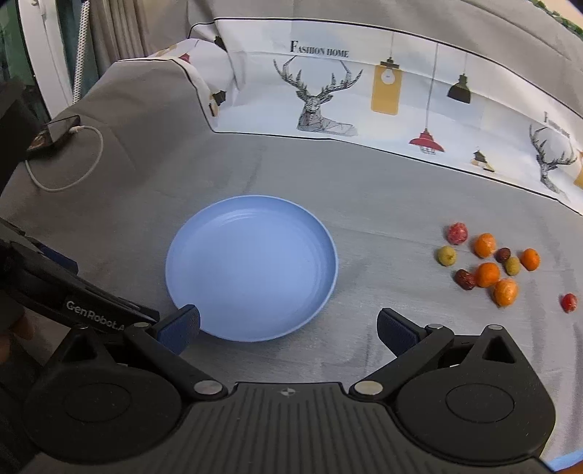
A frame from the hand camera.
Tell me the width of the light blue plate in the real world. In cm, please.
Approximately 20.0 centimetres
What distance is there between the light blue plate @ (255, 262) and the red fruit @ (458, 231) in cm?
Approximately 28.9 centimetres
I want to know how far the red fruit @ (458, 231) is from the camera. In cm, please.
Approximately 34.2 centimetres
